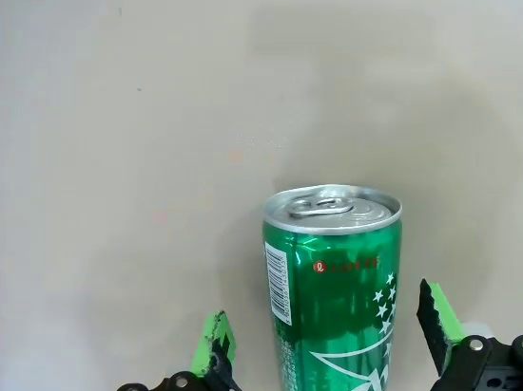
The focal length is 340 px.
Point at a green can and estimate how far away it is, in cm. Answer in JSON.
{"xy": [333, 236], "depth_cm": 10.5}
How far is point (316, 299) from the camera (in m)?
0.11
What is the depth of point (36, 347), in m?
0.18
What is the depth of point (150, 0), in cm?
11.7
